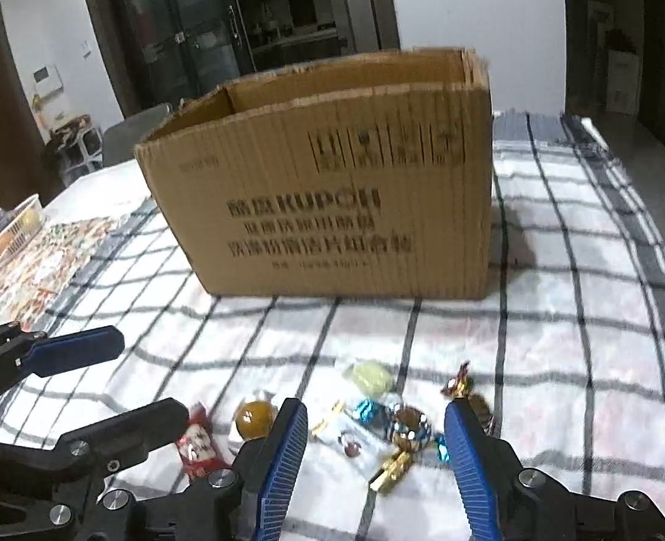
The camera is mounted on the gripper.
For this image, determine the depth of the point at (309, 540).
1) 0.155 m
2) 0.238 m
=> 1) 0.155 m
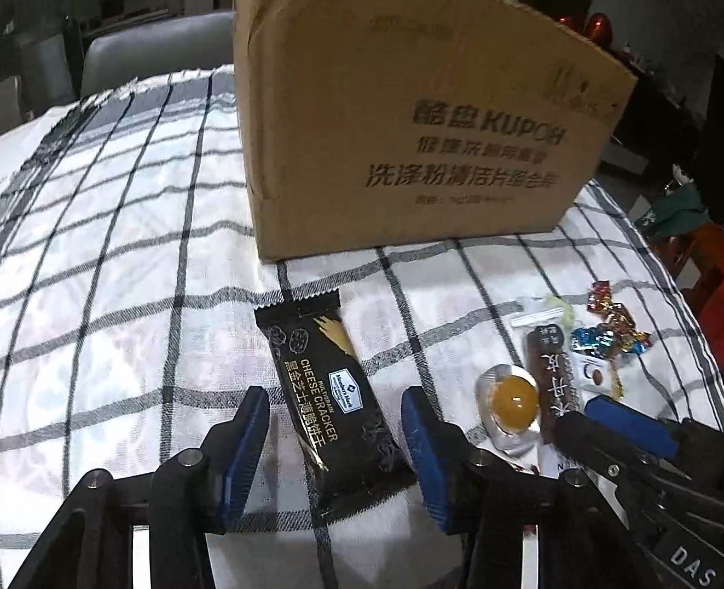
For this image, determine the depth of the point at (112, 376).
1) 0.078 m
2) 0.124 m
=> 2) 0.124 m
